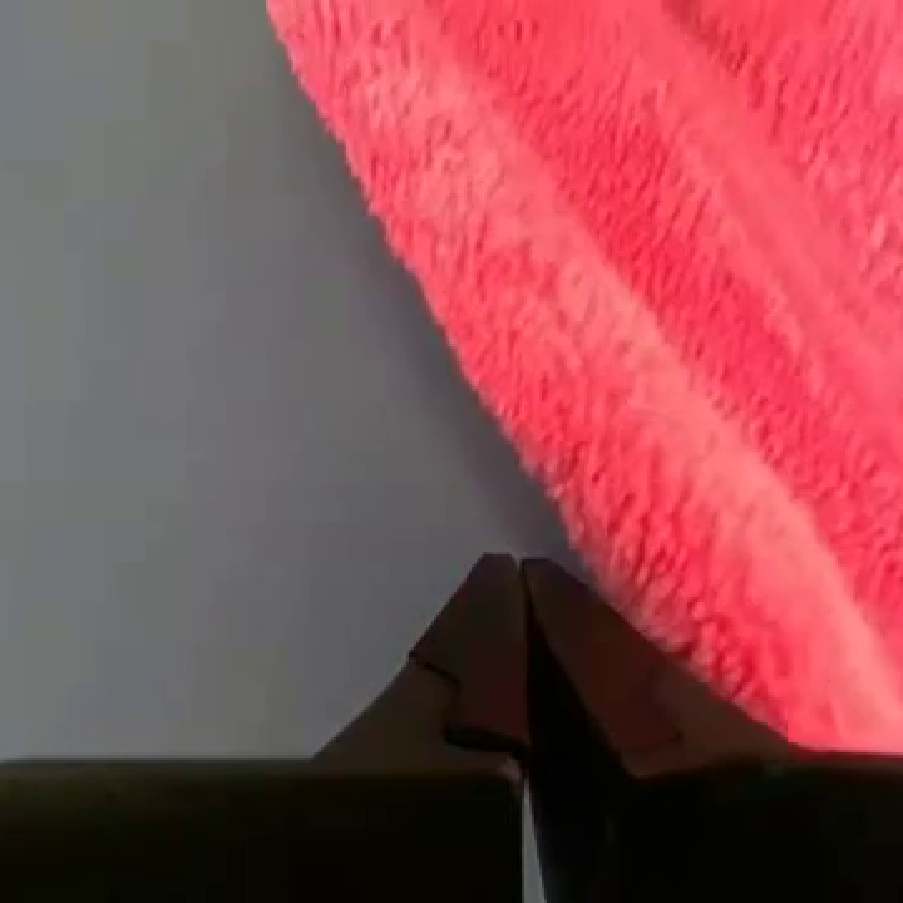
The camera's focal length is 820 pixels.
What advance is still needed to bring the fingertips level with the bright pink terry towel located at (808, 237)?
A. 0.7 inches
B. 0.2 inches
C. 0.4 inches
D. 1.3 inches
D

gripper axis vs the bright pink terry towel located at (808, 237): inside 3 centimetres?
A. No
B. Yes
A

